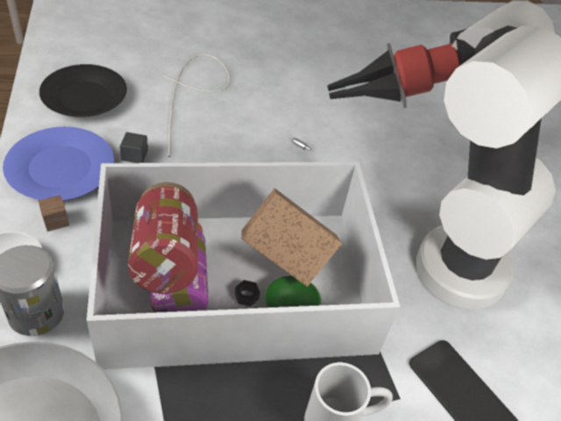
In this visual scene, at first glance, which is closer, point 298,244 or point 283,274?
point 298,244

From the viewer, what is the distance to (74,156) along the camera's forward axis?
1.073 m

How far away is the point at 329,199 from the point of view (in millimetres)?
1016

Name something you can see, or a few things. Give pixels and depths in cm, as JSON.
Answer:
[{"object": "box", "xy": [290, 237], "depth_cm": 87.4}, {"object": "jar", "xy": [165, 239], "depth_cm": 73.7}, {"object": "mug", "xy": [344, 395], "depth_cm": 81.7}]

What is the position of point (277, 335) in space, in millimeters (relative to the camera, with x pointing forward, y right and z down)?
(816, -4, 160)

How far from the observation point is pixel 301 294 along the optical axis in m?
0.928

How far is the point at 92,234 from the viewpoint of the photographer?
973 millimetres

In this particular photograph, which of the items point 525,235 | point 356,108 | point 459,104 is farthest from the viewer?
point 356,108

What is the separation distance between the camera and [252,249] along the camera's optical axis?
3.226 feet

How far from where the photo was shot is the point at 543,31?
0.769 metres

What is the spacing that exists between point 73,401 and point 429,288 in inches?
20.77

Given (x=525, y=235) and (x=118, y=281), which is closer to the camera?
(x=118, y=281)

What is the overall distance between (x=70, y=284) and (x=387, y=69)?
0.572 metres

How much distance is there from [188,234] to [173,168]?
0.185m

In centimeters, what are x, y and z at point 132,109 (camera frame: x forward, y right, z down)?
(117.5, -27.3, -18.7)

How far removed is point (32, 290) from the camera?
77.8cm

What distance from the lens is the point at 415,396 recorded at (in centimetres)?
85.2

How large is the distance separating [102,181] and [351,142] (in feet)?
1.593
